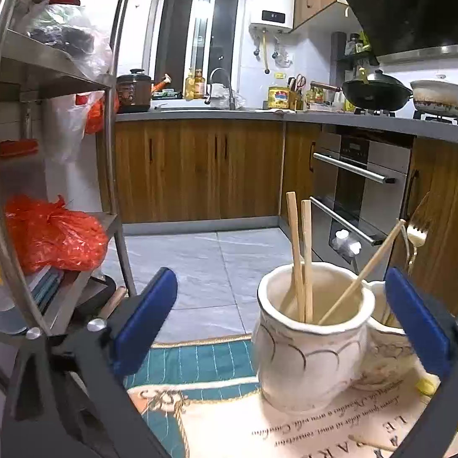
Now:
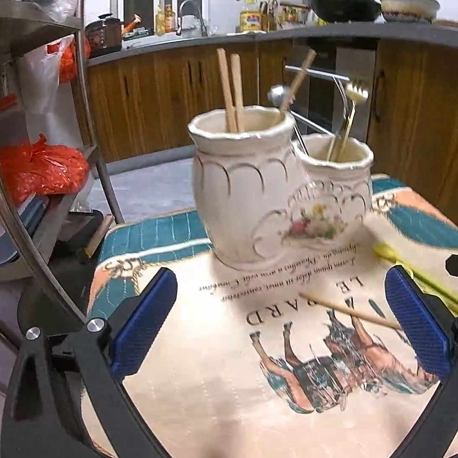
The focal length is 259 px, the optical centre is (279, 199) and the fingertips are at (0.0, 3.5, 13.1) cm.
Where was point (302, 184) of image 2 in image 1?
[368, 350]
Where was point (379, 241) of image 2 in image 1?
[420, 377]
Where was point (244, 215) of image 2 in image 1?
[313, 387]
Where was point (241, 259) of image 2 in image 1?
[296, 409]
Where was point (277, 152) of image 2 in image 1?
[356, 335]
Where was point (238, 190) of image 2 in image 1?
[314, 371]
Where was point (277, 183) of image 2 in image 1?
[350, 360]
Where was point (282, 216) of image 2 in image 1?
[348, 382]
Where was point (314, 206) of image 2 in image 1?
[374, 366]
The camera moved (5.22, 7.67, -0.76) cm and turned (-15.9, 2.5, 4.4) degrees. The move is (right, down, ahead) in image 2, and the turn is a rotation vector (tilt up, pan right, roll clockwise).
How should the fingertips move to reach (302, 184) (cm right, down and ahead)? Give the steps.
Same point in image 1: (368, 350)
Lens distortion: too large to triangulate
Depth by eye ≈ 21.2 cm
Right of the camera = (x − centre x) × depth ÷ focal length = (302 − 279) × 21.2 ÷ 259 = 1.9 cm
Down from the camera = (y − centre y) × depth ÷ focal length = (184 − 199) × 21.2 ÷ 259 = -1.2 cm
Offset = (right, down, depth) − fingertips = (1.9, -1.2, 21.2) − (0.0, 3.5, 13.1) = (1.9, -4.7, 8.1) cm
Between the fingers? no
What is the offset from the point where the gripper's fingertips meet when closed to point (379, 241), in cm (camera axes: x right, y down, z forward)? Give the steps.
Same point in image 1: (420, 377)
Lens distortion: too large to triangulate
Depth by eye ≈ 27.2 cm
Right of the camera ≈ 11.3 cm
Down from the camera ≈ 4.7 cm
Offset = (right, down, depth) − fingertips = (11.3, 4.7, 27.2) − (0.0, 3.5, 13.1) = (11.3, 1.2, 14.1) cm
Between the fingers? no
